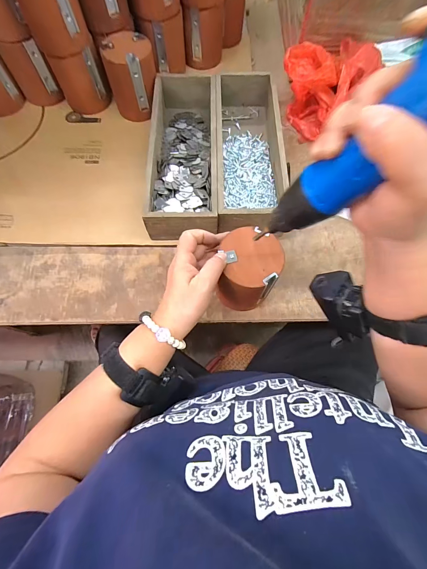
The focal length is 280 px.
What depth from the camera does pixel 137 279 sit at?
0.423m

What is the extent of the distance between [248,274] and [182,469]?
20.0 cm

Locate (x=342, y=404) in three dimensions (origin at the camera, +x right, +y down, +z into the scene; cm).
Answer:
(9.7, 9.1, 21.3)

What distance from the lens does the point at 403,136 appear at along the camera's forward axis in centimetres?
12.0

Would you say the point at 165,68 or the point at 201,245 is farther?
the point at 165,68

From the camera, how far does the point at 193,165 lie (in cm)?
44.5

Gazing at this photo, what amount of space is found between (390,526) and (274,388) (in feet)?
0.423

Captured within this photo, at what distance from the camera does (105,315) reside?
0.398 m

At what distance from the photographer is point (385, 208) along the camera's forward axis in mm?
149

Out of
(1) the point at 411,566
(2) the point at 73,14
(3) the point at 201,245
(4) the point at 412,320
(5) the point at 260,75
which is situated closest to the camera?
(1) the point at 411,566

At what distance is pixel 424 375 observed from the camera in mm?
228

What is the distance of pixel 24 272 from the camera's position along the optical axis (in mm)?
421

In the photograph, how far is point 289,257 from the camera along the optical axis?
1.454ft

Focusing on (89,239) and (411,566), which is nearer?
(411,566)

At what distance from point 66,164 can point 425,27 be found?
0.498 m

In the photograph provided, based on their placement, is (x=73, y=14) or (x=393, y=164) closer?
(x=393, y=164)

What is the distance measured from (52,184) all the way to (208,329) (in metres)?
0.726

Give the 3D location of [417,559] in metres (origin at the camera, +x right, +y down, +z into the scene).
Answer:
(0.084, 0.113, 0.116)

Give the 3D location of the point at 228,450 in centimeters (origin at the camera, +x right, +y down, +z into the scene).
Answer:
(1.0, 10.8, 18.4)

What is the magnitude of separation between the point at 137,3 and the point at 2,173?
0.346 metres

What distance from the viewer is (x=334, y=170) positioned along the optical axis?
0.163m

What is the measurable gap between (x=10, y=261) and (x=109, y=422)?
0.313 meters

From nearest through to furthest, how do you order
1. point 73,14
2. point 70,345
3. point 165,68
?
1. point 73,14
2. point 165,68
3. point 70,345
